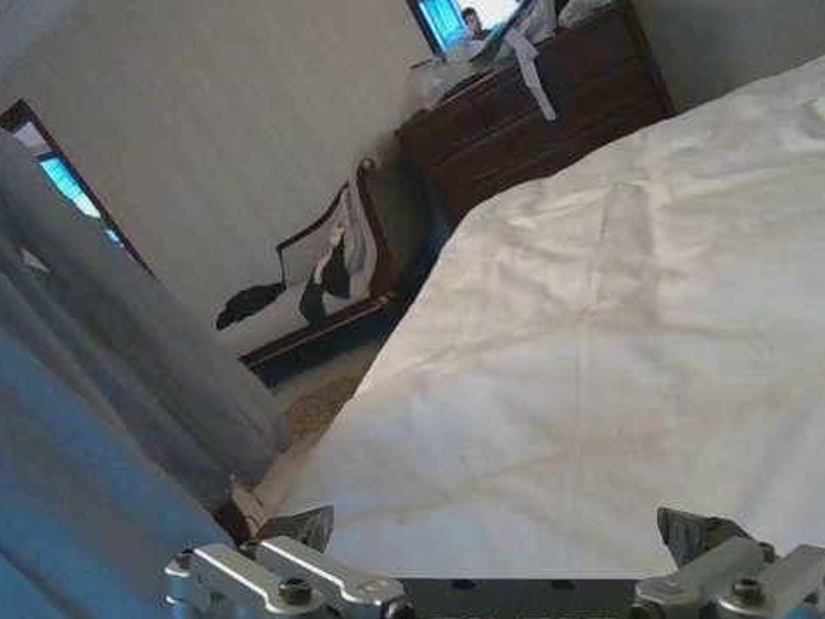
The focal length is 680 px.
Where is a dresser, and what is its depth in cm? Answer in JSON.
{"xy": [485, 142], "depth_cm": 312.6}
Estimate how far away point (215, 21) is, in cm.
359.2
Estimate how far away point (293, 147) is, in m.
3.852
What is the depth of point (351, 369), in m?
3.444
